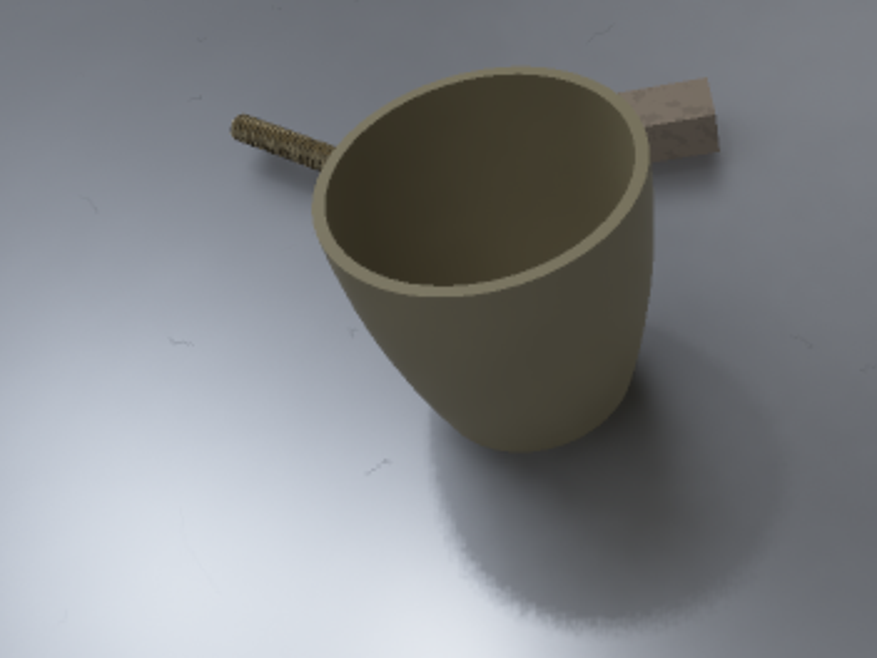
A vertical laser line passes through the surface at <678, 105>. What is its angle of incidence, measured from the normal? roughly 1°
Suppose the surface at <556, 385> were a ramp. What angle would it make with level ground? roughly 79°
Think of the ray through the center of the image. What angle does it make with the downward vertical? roughly 45°
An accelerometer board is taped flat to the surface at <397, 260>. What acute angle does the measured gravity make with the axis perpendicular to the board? roughly 79°
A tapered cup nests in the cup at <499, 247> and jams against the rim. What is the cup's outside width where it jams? roughly 6 centimetres
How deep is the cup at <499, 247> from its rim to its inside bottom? roughly 5 centimetres
